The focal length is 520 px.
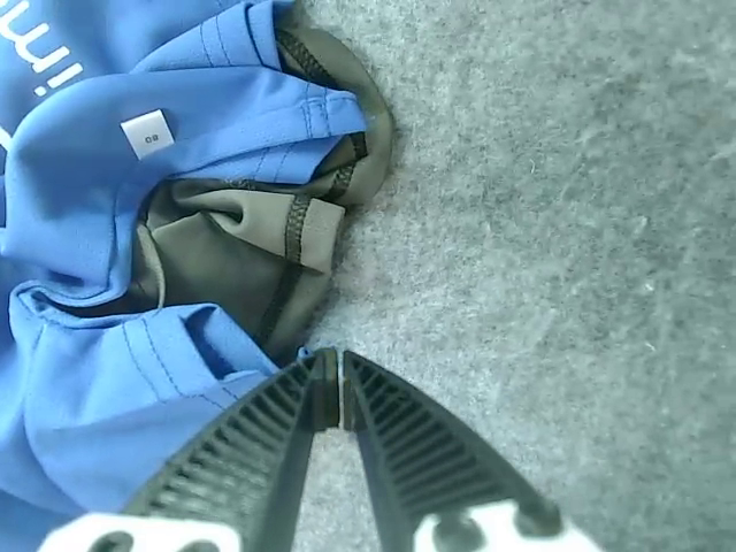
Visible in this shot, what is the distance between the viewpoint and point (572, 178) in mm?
195

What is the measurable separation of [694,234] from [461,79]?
10.3 cm

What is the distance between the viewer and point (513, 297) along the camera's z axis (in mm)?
204

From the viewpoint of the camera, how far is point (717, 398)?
7.91 inches

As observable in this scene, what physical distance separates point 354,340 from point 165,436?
0.265 feet

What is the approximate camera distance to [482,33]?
0.190 meters

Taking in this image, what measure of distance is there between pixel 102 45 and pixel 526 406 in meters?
0.207

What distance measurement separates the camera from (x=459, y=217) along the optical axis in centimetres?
20.1

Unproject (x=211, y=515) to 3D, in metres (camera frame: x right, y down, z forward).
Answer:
(-0.023, 0.036, 0.078)

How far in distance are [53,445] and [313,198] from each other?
0.357 ft

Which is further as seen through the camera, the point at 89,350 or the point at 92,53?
the point at 92,53

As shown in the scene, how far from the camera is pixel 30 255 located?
15.0 centimetres

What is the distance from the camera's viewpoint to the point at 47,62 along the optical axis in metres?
0.173

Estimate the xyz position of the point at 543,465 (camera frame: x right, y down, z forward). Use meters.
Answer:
(0.072, 0.076, 0.212)

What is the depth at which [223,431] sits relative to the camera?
99 millimetres

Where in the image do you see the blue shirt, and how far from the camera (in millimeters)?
(81, 220), 155 millimeters

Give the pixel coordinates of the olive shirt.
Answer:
(231, 242)

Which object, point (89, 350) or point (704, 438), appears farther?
point (704, 438)

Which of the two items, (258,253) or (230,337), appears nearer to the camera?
(230,337)
